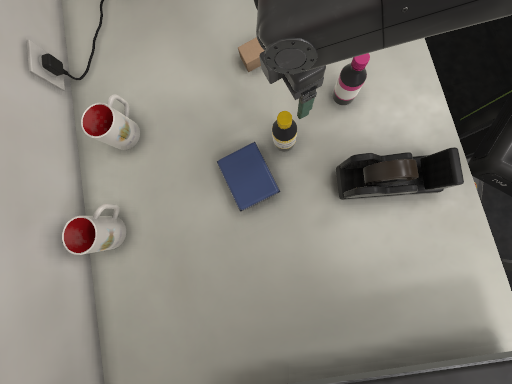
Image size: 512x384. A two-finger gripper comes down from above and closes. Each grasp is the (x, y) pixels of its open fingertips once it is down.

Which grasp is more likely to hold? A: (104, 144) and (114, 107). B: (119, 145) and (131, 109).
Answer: A

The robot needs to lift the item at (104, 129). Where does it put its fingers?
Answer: [[98, 142], [117, 108]]

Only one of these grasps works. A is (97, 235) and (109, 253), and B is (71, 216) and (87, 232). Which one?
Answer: A

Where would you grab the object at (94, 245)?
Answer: [[90, 214], [97, 253]]

